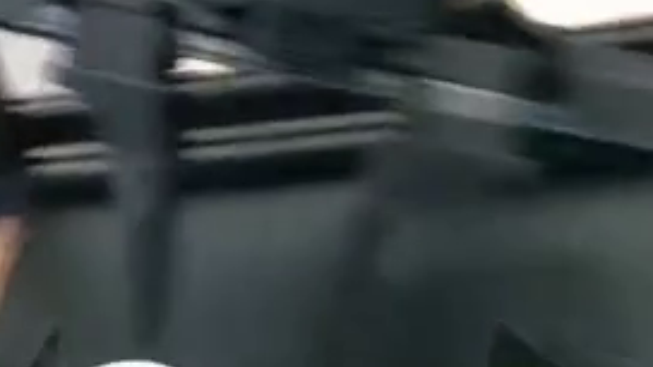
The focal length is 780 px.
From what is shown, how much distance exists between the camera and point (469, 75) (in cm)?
19.4

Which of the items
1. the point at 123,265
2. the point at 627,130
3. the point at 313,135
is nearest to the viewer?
the point at 627,130

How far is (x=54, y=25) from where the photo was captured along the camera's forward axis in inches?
7.02

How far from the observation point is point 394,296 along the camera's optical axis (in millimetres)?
238

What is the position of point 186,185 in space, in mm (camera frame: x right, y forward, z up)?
(-55, 294, -1)

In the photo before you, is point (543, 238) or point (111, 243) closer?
point (543, 238)

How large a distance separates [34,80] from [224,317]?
168 mm

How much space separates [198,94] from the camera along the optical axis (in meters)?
0.312

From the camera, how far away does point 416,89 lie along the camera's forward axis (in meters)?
0.197

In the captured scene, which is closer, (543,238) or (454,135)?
(454,135)

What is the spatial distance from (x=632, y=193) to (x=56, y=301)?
0.631 ft

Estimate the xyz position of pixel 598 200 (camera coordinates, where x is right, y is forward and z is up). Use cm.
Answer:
(8.4, 26.2, -0.6)

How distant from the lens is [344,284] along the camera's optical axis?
0.246 m

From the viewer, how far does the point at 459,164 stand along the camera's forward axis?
19.4 cm

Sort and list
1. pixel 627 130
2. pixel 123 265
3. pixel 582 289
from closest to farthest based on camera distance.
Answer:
pixel 627 130
pixel 582 289
pixel 123 265

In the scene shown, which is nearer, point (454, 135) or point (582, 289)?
point (454, 135)

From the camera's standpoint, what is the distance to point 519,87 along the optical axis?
0.195 m

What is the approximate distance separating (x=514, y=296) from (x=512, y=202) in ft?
0.142

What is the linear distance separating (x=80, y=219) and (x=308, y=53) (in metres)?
0.139

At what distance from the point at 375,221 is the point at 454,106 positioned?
0.141 feet

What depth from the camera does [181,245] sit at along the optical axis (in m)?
0.270

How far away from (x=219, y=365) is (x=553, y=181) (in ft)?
0.420

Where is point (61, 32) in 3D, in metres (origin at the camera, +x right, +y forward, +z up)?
(-0.063, 0.179, 0.036)
